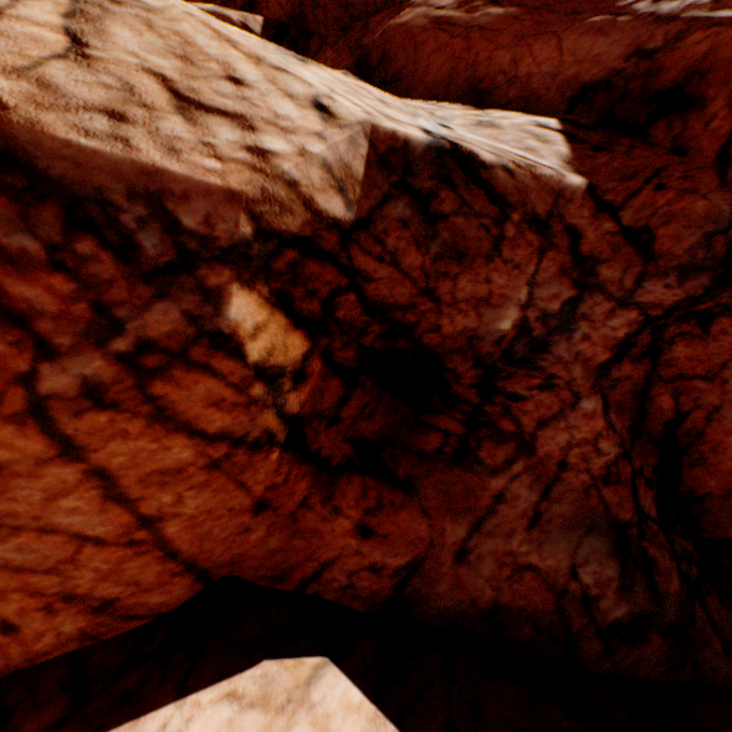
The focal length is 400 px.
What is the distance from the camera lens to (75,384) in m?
2.95

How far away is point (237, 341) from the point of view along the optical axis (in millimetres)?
3261

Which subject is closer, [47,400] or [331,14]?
[47,400]

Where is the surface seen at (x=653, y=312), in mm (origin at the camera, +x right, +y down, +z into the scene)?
(3658, -685, 5078)

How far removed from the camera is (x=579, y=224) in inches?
203

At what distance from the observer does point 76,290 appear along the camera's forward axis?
2.96 meters

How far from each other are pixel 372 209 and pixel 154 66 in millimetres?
2444

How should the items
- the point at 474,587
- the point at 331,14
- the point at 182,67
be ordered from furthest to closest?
the point at 331,14 > the point at 474,587 > the point at 182,67

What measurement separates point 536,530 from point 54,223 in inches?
211

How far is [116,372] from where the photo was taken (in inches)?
119

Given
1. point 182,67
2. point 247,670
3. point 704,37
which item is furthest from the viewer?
point 704,37

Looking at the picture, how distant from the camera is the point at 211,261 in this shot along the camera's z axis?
10.5 feet

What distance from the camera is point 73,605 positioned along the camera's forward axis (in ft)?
11.6

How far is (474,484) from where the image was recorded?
15.0ft

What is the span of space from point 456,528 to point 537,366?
2.12 metres

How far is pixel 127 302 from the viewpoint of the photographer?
10.0 ft

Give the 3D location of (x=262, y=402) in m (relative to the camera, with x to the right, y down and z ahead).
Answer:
(-0.91, 0.32, 3.52)

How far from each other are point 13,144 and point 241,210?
1.60 m

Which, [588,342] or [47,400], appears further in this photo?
[588,342]

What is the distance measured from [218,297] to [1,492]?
7.02 feet

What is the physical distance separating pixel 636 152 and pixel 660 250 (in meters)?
1.73

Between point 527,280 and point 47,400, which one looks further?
point 527,280

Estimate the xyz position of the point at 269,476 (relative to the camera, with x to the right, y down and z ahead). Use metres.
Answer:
(-0.93, 1.06, 3.83)
